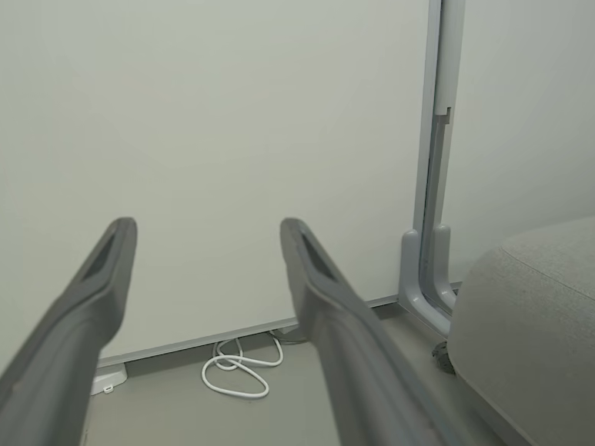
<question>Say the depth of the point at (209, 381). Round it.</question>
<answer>31 inches</answer>
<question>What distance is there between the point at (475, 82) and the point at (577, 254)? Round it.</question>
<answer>16 inches</answer>
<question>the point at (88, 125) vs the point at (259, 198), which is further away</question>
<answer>the point at (259, 198)</answer>
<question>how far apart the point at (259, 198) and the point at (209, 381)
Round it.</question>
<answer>16 inches</answer>
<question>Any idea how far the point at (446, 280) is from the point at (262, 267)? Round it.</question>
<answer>18 inches</answer>
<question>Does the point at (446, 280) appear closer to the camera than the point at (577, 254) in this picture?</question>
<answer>no</answer>
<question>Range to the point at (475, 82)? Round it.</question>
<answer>32 inches</answer>
